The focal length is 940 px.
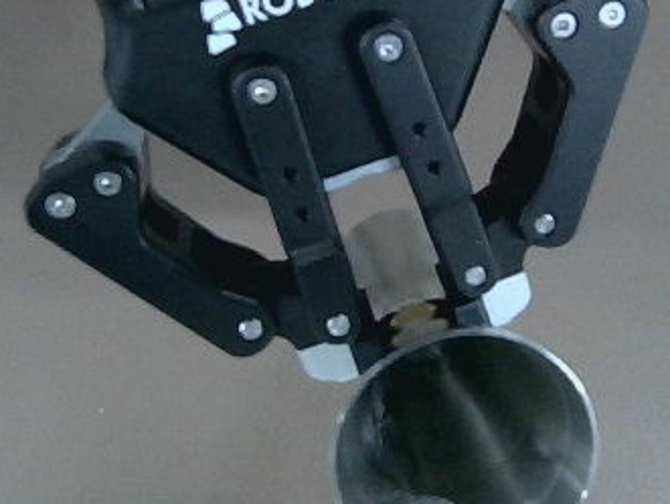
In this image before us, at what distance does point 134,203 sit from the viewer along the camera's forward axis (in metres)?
0.19

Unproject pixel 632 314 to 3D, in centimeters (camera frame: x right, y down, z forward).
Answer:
(12.1, 2.6, 37.4)

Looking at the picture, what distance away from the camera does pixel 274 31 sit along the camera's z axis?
0.17m

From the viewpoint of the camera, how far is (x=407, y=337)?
0.678 feet

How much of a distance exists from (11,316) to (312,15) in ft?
0.80

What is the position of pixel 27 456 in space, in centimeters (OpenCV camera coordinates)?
(-11.7, 7.7, 37.6)

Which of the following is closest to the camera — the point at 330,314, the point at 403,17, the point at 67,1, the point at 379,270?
the point at 403,17

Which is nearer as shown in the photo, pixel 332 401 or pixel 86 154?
pixel 86 154

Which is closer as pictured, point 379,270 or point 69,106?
point 379,270

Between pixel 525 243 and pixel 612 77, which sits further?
pixel 525 243

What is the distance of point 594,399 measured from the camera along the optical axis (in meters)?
0.38

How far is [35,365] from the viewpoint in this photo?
1.230 ft

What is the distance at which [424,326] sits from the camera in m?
0.21

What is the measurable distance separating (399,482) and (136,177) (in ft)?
0.26

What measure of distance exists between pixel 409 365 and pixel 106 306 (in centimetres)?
21.8

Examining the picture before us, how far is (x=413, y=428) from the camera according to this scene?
188 mm

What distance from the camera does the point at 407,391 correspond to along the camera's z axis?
0.19m

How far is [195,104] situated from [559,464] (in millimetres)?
96

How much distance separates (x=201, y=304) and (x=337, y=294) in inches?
1.12

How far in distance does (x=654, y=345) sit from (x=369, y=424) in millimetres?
229

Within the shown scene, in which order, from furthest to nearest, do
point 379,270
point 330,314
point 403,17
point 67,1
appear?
point 67,1 > point 379,270 > point 330,314 > point 403,17

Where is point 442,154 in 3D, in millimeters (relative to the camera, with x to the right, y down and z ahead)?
(21, -19, 185)

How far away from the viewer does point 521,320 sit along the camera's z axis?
375 millimetres
